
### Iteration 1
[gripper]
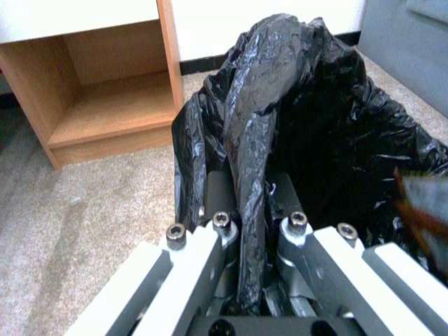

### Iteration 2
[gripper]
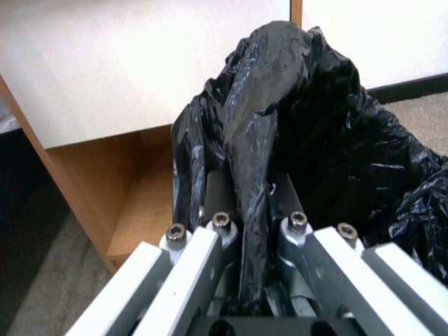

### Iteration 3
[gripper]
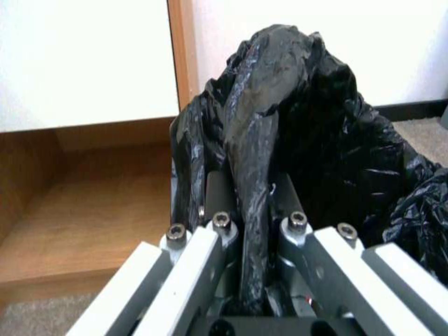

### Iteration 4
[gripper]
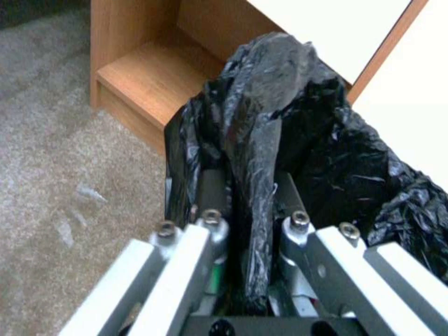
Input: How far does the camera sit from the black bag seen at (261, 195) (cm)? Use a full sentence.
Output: Seen from the camera, the black bag seen at (261, 195) lies at a depth of 9.3 centimeters.
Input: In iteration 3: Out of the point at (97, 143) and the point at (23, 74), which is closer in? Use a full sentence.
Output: Comparing how far the point at (97, 143) and the point at (23, 74) are from the camera, the nearer is the point at (23, 74).
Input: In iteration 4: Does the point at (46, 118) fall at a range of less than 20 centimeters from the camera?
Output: no
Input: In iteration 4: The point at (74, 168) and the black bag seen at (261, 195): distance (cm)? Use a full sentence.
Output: As the crow flies, the point at (74, 168) to the black bag seen at (261, 195) is 38.5 centimeters.
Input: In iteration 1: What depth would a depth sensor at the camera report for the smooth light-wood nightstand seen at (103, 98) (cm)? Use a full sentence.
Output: The depth at the smooth light-wood nightstand seen at (103, 98) is 77.6 centimeters.
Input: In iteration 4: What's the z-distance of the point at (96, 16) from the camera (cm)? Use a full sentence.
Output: Looking through the camera, the point at (96, 16) is about 36.3 centimeters away.
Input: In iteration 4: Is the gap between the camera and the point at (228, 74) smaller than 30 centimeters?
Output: yes
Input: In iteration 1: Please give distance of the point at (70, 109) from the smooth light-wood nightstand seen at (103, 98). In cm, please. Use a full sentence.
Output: The straight-line distance between the point at (70, 109) and the smooth light-wood nightstand seen at (103, 98) is 10.3 centimeters.
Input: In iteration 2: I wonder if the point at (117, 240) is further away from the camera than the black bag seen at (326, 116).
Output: yes
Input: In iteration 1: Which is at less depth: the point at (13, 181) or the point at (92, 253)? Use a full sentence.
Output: The nearer to the camera, of the point at (13, 181) and the point at (92, 253), is the point at (92, 253).
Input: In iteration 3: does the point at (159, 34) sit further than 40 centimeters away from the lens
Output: no
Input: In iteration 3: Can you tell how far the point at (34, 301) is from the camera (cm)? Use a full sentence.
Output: The camera is separated from the point at (34, 301) by 42.1 centimeters.
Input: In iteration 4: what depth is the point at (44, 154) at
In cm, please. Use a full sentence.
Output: Looking through the camera, the point at (44, 154) is about 36.6 centimeters away.
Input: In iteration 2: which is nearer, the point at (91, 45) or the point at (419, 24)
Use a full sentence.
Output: Between the point at (91, 45) and the point at (419, 24), the lens is nearest to the point at (91, 45).
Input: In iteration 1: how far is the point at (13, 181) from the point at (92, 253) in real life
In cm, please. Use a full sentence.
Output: distance from the point at (92, 253) to the point at (13, 181) is roughly 36.7 centimeters
